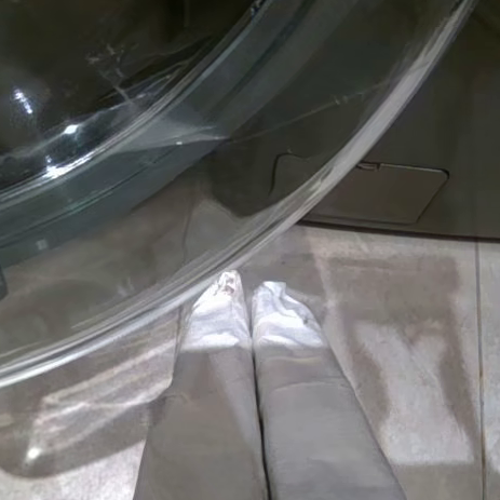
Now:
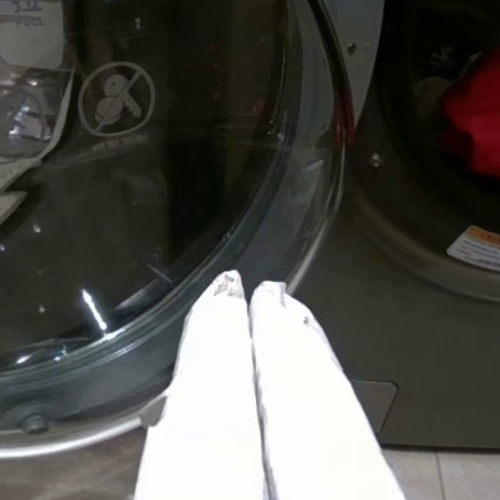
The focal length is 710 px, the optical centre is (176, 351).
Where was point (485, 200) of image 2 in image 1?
out of view
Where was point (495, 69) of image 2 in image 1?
out of view
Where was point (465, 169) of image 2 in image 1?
out of view
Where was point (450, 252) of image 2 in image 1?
out of view
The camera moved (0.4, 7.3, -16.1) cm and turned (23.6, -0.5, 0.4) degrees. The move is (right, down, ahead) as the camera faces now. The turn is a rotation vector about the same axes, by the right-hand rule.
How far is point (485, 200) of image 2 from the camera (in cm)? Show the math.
Match in image 1: out of view, so can't triangulate
Depth: about 73.4 cm
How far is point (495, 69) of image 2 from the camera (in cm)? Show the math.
Match in image 1: out of view, so can't triangulate
Depth: about 74.3 cm
